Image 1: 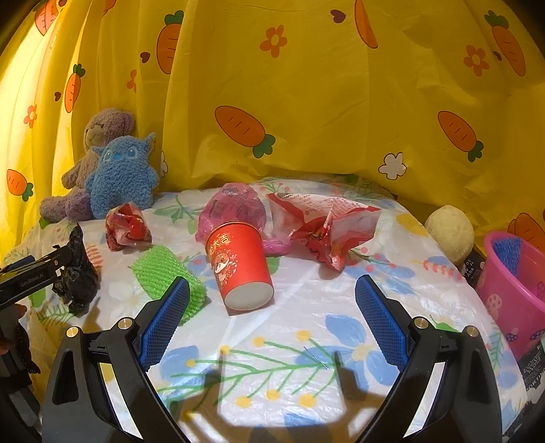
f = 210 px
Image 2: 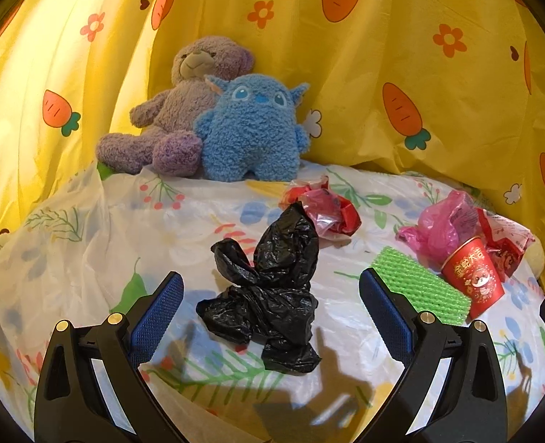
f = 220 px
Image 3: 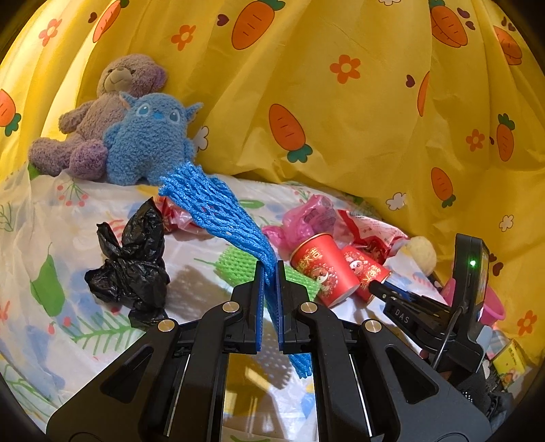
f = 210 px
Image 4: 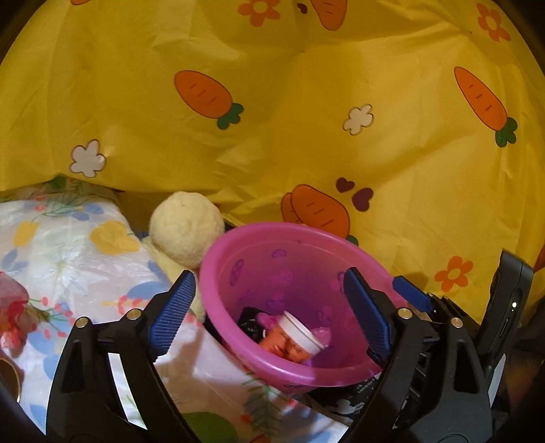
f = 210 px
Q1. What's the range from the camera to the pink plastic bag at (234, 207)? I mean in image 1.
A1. Approximately 10.3 inches.

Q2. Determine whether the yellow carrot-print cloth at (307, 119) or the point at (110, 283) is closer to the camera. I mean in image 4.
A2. The point at (110, 283) is the nearer one.

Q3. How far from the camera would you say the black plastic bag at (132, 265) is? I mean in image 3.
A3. 5.9 inches from the camera.

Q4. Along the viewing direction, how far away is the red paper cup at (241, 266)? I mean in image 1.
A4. Around 7.7 inches.

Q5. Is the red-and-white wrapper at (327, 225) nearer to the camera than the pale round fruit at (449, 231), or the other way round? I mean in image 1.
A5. Pretty sure it's the red-and-white wrapper.

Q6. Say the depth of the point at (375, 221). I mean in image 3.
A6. Its depth is about 11.7 inches.

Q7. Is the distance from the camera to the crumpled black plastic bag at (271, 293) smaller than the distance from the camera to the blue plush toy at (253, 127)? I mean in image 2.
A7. Yes

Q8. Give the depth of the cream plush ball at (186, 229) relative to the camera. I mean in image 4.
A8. The camera is 12.1 inches from the cream plush ball at (186, 229).

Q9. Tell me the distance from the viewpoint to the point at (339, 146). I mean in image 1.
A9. Approximately 15.3 inches.

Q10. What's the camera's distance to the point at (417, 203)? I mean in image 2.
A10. Roughly 13.7 inches.

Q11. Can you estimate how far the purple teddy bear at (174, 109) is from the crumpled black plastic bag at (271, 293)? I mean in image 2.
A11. Best guess: 16.4 inches.

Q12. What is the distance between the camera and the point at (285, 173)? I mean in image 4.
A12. Its depth is about 17.2 inches.

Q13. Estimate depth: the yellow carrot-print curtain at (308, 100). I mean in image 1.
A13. I'd say 14.2 inches.

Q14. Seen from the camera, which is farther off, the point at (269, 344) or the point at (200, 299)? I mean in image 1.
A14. The point at (200, 299) sits farther back.

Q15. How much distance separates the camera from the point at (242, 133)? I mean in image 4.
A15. The point at (242, 133) sits about 17.0 inches away.

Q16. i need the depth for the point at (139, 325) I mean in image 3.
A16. Estimated at 5.5 inches.

